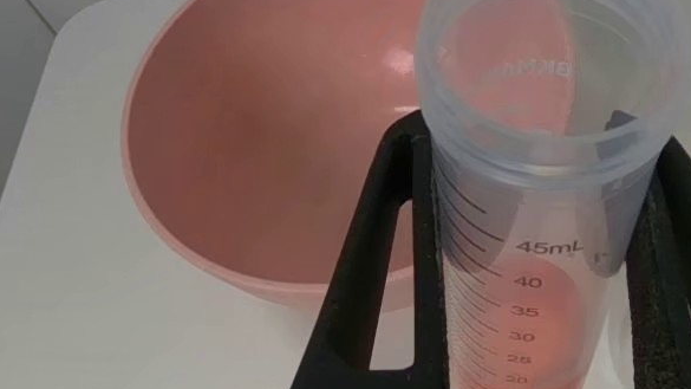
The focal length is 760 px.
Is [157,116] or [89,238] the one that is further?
[89,238]

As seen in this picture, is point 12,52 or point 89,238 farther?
point 12,52

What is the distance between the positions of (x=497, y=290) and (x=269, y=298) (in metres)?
0.120

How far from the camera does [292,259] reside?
29.0cm

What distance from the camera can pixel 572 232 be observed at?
0.329ft

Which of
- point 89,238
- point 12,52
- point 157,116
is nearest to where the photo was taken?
point 157,116

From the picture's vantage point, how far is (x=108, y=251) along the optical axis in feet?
1.094

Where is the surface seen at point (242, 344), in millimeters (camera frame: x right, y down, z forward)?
(-37, 56, 298)

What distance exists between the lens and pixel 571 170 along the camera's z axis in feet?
0.298

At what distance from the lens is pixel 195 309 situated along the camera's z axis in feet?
1.016

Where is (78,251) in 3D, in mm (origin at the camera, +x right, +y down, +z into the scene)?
(-108, 23, 337)

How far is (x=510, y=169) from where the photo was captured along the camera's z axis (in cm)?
9.3

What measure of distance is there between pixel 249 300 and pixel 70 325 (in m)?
0.072

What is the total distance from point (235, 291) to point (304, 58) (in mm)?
96

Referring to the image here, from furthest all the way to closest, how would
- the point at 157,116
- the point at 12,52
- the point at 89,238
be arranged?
the point at 12,52, the point at 89,238, the point at 157,116

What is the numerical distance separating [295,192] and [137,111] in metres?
0.071

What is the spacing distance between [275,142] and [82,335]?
10.5cm

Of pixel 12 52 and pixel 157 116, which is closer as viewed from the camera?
pixel 157 116

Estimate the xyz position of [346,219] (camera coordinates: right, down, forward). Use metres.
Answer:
(0.002, 0.009, 0.303)

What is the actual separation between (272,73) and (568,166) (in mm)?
231

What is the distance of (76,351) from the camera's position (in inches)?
12.35

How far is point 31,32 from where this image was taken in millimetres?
425

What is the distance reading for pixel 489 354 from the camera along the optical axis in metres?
0.130
